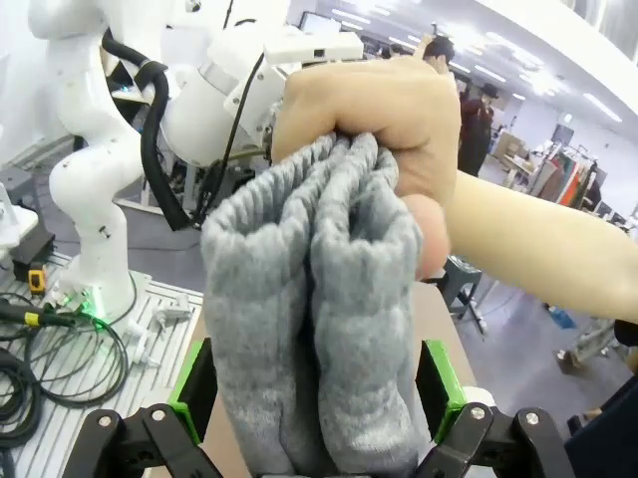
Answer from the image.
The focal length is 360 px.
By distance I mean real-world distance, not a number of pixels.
Operator: What's the straight distance from pixel (94, 63) over to pixel (388, 20)? Use a full sentence.
Robot: A string stretched from pixel (94, 63) to pixel (388, 20) would measure 20.1 feet.
Operator: What is the range offset of pixel (469, 111) behind pixel (599, 383)? Use a full sentence.
Robot: The depth of pixel (469, 111) exceeds that of pixel (599, 383) by 4.6 feet.
Operator: In this picture, how far from the camera is pixel (94, 63)? Tell me briefly.
Robot: The camera is separated from pixel (94, 63) by 1.7 feet.
Operator: From this vantage point, how far off is pixel (68, 148)? Tell me briefly.
Robot: Looking through the camera, pixel (68, 148) is about 9.1 feet away.
Operator: Of the two, pixel (388, 20) and pixel (164, 451), which one is farther back? Use a full sentence.
Robot: In this photo, of pixel (388, 20) and pixel (164, 451), the more distant one is pixel (388, 20).
